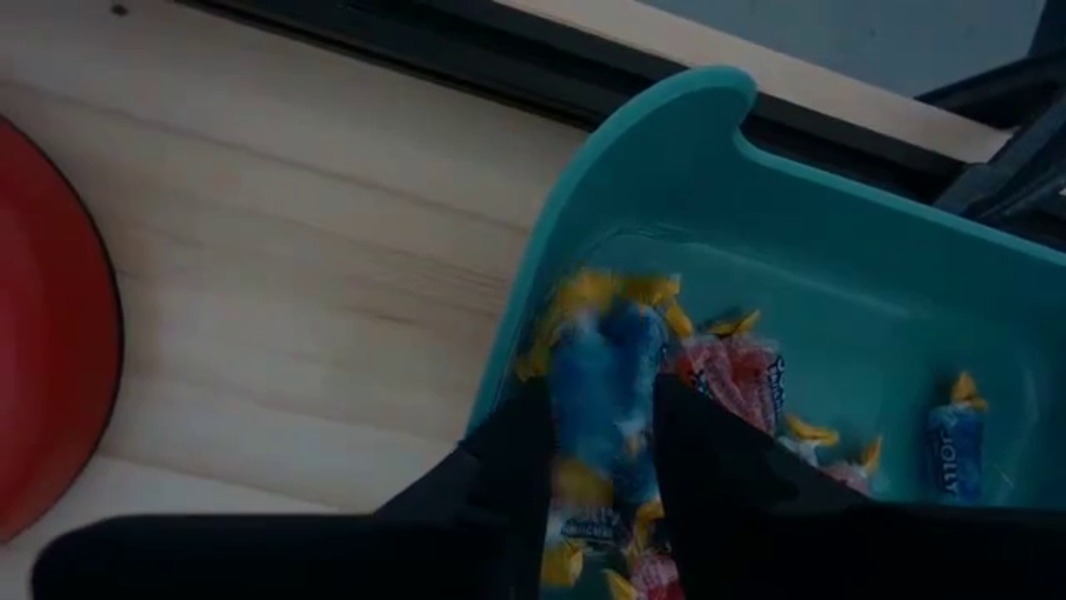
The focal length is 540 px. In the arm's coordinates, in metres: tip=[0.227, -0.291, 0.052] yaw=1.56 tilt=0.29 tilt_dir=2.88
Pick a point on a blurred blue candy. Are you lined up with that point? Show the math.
Blurred blue candy: at (587, 375)
Going straight down, the gripper lands at: (568, 364)
Offset right in the image ≈ 0.005 m
Offset up in the image ≈ -0.003 m
Image right, in the arm's axes = (cos(yaw), sin(yaw)) = (cos(1.56), sin(1.56)) = (0.011, 1.000)
Image up, in the arm's axes = (-sin(yaw), cos(yaw)) = (-1.000, 0.011)
Move = offset right × image right + offset up × image up = 0.005 × (0.011, 1.000) + (-0.003) × (-1.000, 0.011) = (0.003, 0.005) m
New position = tip + move = (0.227, -0.291) + (0.003, 0.005) = (0.230, -0.286) m
Distance to move = √(0.003² + 0.005²) = 0.006 m
Lined up (within 0.02 m)? 0.006 < 0.02, so yes
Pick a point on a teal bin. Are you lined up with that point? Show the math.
Teal bin: at (667, 134)
Going straight down, the gripper lands at: (568, 364)
Offset right in the image ≈ 0.013 m
Offset up in the image ≈ 0.051 m
Image right, in the arm's axes = (cos(yaw), sin(yaw)) = (cos(1.56), sin(1.56)) = (0.011, 1.000)
Image up, in the arm's axes = (-sin(yaw), cos(yaw)) = (-1.000, 0.011)
Move = offset right × image right + offset up × image up = 0.013 × (0.011, 1.000) + 0.051 × (-1.000, 0.011) = (-0.051, 0.014) m
New position = tip + move = (0.227, -0.291) + (-0.051, 0.014) = (0.176, -0.277) m
Distance to move = √((-0.051)² + 0.014²) = 0.053 m
Lined up (within 0.02 m)? 0.053 ≥ 0.02, so no
